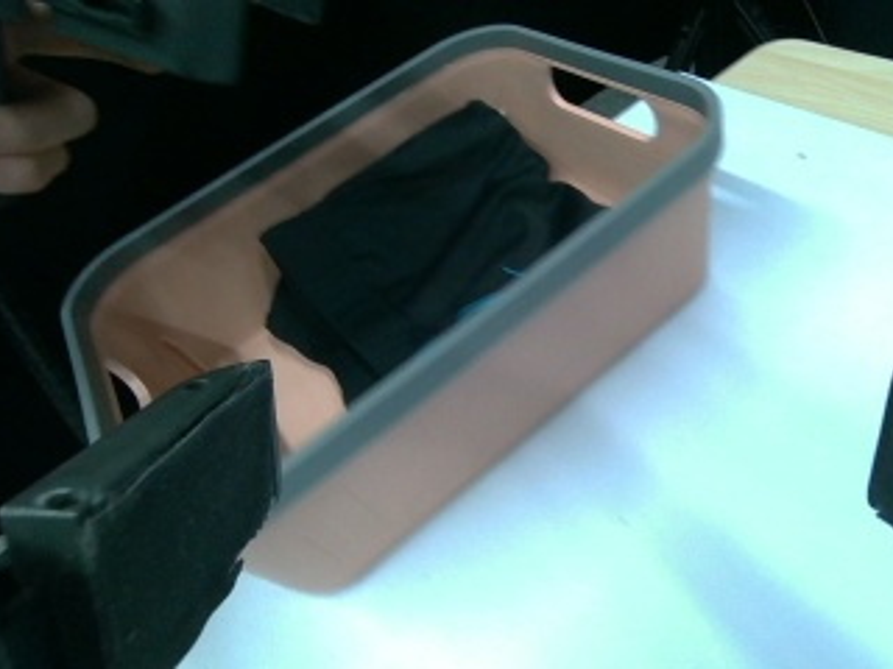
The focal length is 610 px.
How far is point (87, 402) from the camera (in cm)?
22.9
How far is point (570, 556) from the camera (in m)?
0.232
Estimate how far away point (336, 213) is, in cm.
31.9
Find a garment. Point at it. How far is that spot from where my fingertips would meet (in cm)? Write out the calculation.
Where the fingertips would meet: pixel (560, 370), depth ≈ 11.2 cm
Garment: pixel (428, 229), depth ≈ 32.2 cm
Forward = object depth − fingertip depth = 32.2 − 11.2 = 21.0 cm
Right of the fingertips ≈ -5.4 cm
Down from the fingertips ≈ -6.2 cm
Total distance = √(forward² + right² + down²) = √(21.0² + (-5.4)² + (-6.2)²) = 22.6 cm
